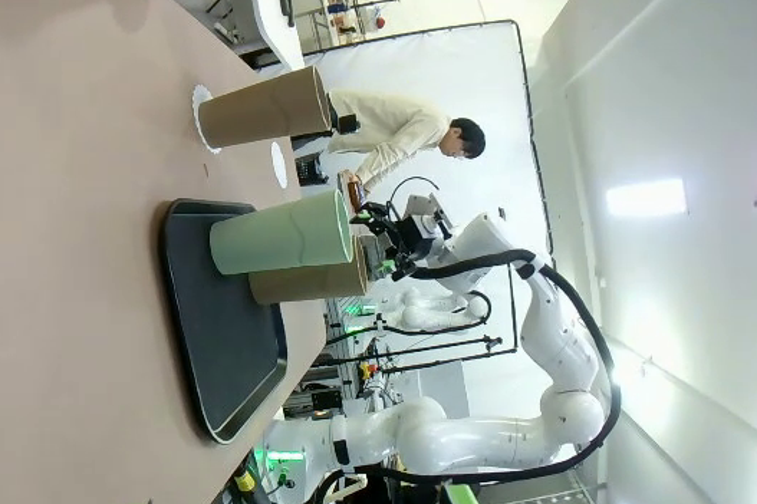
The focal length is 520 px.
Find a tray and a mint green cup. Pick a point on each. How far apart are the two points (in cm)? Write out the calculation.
Tray: at (231, 385), depth ≈ 61.0 cm
Mint green cup: at (279, 240), depth ≈ 56.3 cm
Difference in the image plane ≈ 17.4 cm
Depth difference = 61.0 − 56.3 = 4.7 cm
Straight-line distance = √(difference in the image plane² + depth difference²) = √(17.4² + 4.7²) = 18.0 cm
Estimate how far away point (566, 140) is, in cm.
383.1
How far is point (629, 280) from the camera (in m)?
3.349
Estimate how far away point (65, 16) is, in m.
0.350
